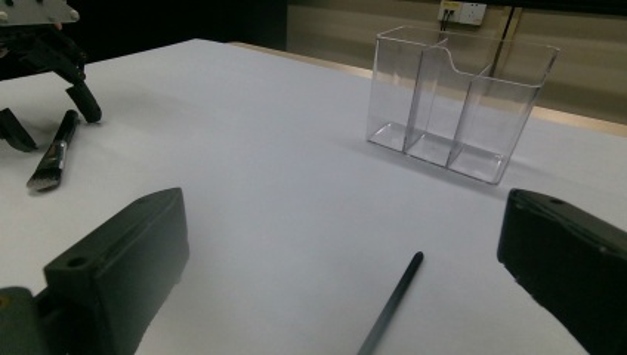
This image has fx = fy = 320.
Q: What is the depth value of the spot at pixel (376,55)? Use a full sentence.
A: Seen from the camera, the spot at pixel (376,55) lies at a depth of 27.7 cm.
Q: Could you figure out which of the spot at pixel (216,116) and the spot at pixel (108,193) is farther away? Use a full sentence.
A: Measured from the camera, the farther of the spot at pixel (216,116) and the spot at pixel (108,193) is the spot at pixel (216,116).
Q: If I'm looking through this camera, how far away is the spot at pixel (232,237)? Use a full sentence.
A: The range from the camera to the spot at pixel (232,237) is 21.6 cm.
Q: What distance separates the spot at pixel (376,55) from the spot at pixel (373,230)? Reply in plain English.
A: Straight-line distance, the spot at pixel (376,55) to the spot at pixel (373,230): 15.2 cm.
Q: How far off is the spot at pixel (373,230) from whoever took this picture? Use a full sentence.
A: The camera sees the spot at pixel (373,230) at a depth of 22.3 cm.
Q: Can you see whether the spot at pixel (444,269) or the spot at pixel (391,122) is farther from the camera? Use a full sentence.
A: For the spot at pixel (444,269) versus the spot at pixel (391,122), the deeper object is the spot at pixel (391,122).
